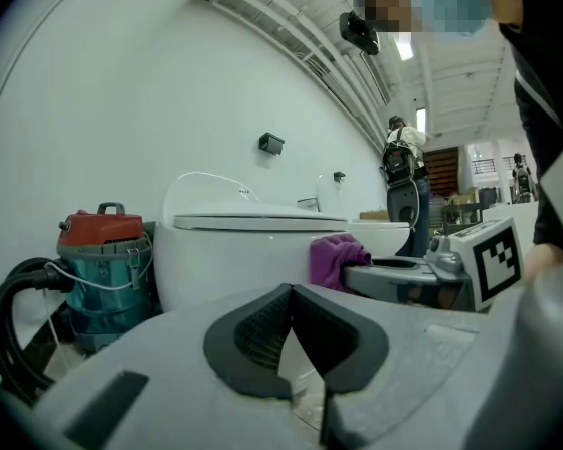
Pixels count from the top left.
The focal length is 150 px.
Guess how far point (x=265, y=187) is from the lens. about 44.4 inches
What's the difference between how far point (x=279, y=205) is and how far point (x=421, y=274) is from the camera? about 43.5 inches
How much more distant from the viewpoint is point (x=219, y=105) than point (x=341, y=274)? about 26.4 inches
